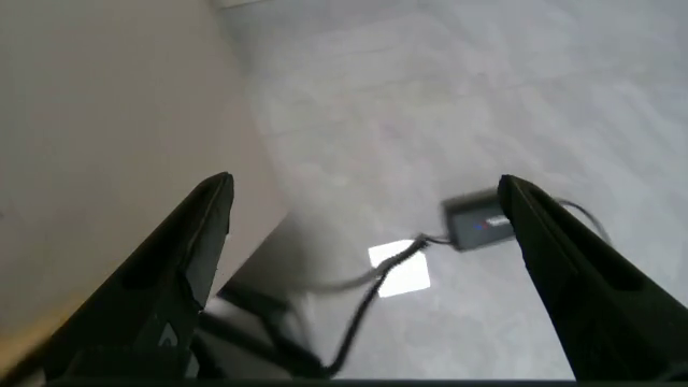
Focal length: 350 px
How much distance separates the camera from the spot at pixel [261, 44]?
73.7 centimetres

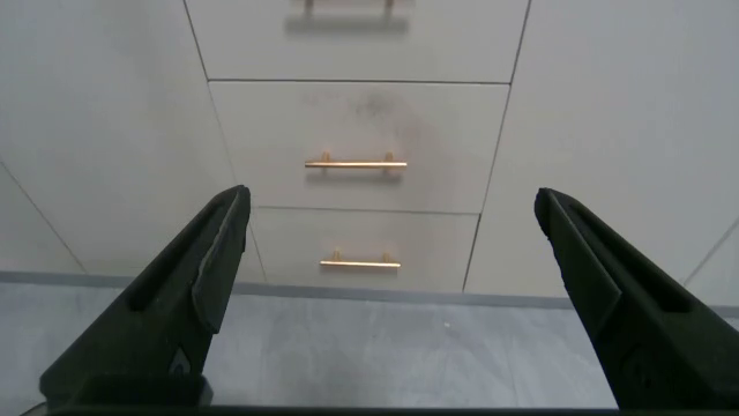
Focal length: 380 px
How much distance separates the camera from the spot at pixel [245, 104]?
50.9 centimetres

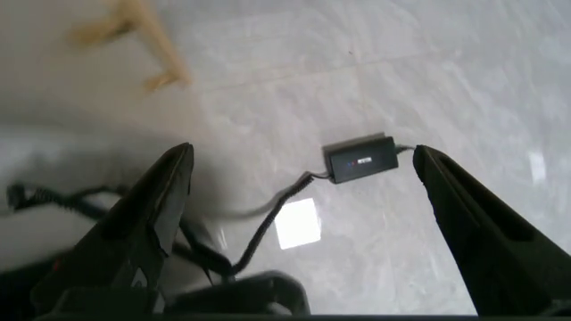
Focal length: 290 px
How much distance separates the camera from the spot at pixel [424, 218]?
92.0 centimetres

